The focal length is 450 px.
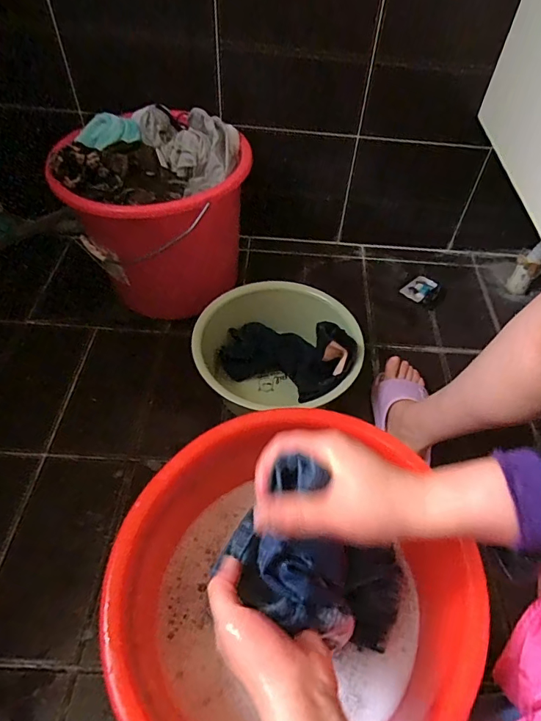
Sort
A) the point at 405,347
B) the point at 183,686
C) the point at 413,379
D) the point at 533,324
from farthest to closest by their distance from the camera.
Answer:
the point at 405,347
the point at 413,379
the point at 533,324
the point at 183,686

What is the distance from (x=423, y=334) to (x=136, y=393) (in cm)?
64.3

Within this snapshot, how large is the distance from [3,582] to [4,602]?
0.092ft

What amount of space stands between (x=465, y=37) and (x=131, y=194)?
2.218 ft

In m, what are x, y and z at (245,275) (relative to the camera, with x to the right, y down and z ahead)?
(-0.065, -0.231, 1.219)

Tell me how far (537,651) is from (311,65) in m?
1.069

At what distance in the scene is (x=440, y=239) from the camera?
119.2 centimetres

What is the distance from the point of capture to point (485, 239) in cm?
115.0

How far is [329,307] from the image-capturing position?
0.890m

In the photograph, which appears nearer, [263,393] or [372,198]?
[263,393]

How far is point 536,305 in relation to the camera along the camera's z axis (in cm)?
52.6

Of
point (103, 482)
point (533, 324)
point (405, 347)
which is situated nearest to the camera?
point (533, 324)

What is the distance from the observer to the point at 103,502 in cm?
74.8

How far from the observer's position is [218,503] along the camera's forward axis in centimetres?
58.7

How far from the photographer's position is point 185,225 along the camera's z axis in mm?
806

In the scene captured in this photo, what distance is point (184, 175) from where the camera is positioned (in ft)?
2.742

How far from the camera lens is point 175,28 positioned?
0.972 meters

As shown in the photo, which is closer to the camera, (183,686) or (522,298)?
(183,686)

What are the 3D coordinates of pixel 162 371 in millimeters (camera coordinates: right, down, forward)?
(-231, 23, 986)

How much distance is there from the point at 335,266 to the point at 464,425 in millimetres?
663

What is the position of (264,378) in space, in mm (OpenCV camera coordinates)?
(-10, 37, 913)

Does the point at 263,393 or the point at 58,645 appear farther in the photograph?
the point at 263,393

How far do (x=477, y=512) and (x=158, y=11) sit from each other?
1.112m
